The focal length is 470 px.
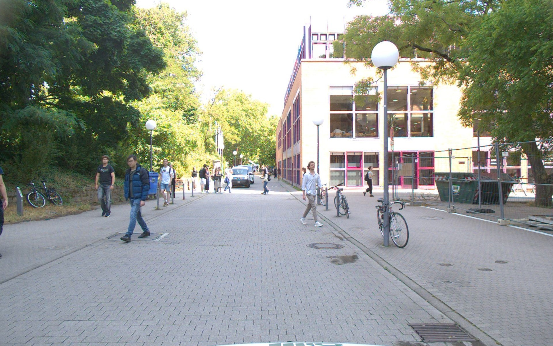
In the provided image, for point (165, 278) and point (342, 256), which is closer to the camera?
point (165, 278)

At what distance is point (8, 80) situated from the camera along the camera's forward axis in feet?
50.2

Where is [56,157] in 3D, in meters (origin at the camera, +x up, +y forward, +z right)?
(0.47, 17.69, -8.55)

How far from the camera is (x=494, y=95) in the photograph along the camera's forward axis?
13.6m

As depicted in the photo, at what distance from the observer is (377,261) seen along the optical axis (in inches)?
322

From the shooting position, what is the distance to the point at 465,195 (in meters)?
19.0

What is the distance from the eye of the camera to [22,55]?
1401 centimetres

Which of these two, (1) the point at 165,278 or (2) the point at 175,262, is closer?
(1) the point at 165,278

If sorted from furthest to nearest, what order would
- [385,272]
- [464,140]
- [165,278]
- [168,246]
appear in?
[464,140] > [168,246] > [385,272] > [165,278]

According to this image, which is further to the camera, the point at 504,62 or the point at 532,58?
the point at 504,62

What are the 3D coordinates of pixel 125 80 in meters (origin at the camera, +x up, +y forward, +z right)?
(3.83, 20.87, -7.00)

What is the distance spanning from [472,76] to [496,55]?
80.5 inches

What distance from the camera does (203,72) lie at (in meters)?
59.5

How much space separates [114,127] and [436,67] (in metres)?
15.4

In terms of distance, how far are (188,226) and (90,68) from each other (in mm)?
8910

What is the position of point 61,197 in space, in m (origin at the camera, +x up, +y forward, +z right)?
(-0.96, 17.05, -8.06)

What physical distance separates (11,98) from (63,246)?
8.50 meters

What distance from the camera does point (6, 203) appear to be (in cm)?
786

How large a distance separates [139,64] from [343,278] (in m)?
15.9

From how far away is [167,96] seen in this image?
43420 millimetres

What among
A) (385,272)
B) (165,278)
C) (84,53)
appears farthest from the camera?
(84,53)

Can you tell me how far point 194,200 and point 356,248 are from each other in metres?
15.9

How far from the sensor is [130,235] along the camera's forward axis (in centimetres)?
997
